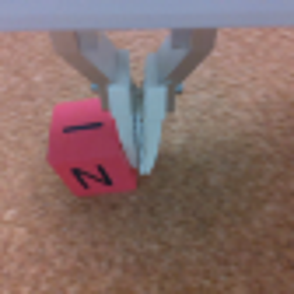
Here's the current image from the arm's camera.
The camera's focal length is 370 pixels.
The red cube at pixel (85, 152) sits 14.9 cm from the camera.
